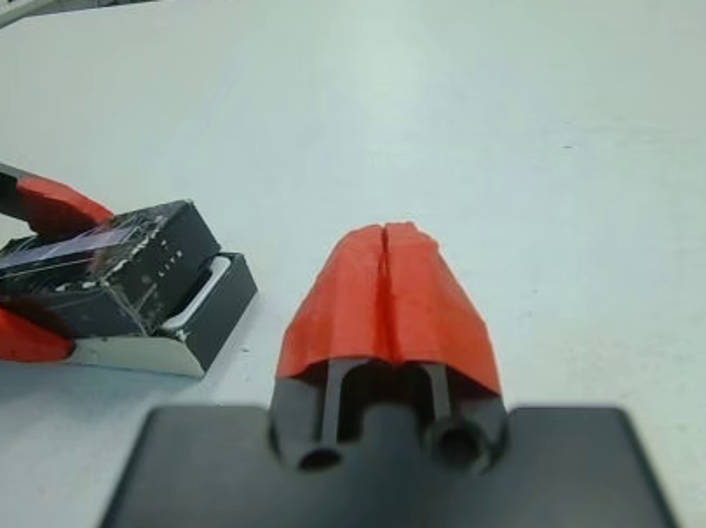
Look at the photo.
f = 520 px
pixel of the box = (182, 331)
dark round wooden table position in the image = Not in the image
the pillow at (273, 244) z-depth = No pillow in view
